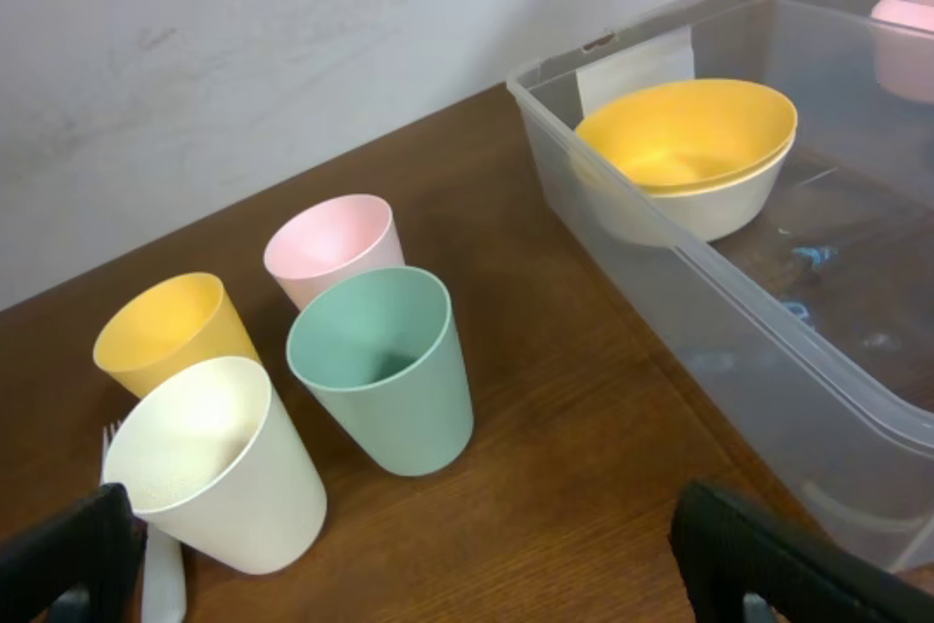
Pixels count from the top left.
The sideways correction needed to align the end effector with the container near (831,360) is 12.1 centimeters to the right.
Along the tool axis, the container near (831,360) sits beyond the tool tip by 6.7 centimeters.
